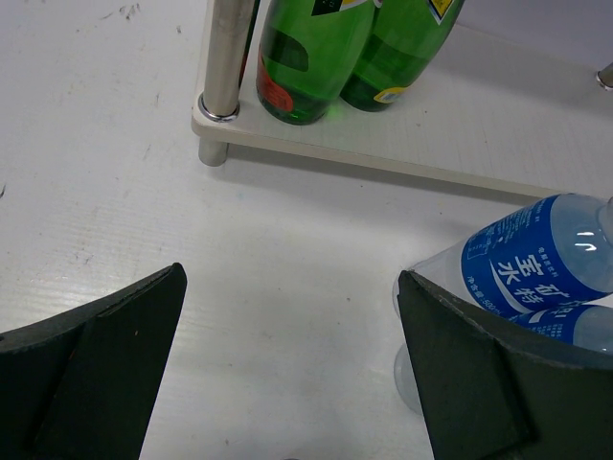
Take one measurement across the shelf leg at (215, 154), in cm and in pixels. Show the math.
Actual size ≈ 2.2 cm
Opposite edges: (199, 151), (226, 156)
Size in pixels = √((226 − 199)² + (156 − 151)²) = 27 px
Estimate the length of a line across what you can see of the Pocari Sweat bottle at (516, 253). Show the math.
Actual size ≈ 5.9 cm
Opposite edges: (509, 215), (527, 312)
Size in pixels = √((527 − 509)² + (312 − 215)²) = 99 px
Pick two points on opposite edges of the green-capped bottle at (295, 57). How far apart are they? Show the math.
Actual size ≈ 6.5 cm
Opposite edges: (259, 53), (354, 65)
Size in pixels = √((354 − 259)² + (65 − 53)²) = 96 px
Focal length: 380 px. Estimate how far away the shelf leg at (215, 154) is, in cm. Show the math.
Distance from the camera = focal length × actual size / size in pixels = 380 × 2.2 / 27 = 31.0 cm
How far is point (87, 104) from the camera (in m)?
0.318
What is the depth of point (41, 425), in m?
0.070
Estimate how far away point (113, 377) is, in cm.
9.5
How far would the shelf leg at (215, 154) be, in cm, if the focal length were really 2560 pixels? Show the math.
Distance from the camera = focal length × actual size / size in pixels = 2560 × 2.2 / 27 = 208.6 cm
